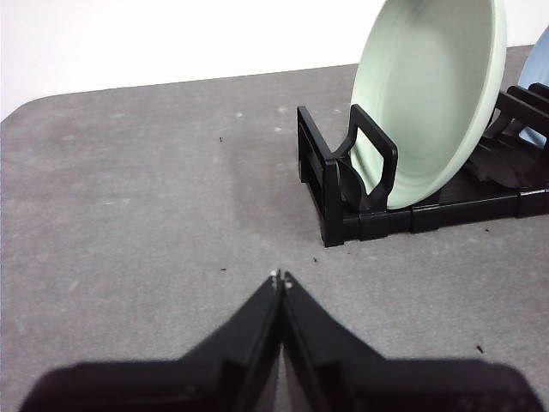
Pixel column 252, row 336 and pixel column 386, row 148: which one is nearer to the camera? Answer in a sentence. That's pixel column 252, row 336.
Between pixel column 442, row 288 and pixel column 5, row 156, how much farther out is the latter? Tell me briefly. Estimated 21.6 cm.
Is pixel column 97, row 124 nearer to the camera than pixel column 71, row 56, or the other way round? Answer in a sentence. Pixel column 97, row 124 is the nearer one.
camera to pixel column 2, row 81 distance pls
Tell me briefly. Approximately 66.5 cm.
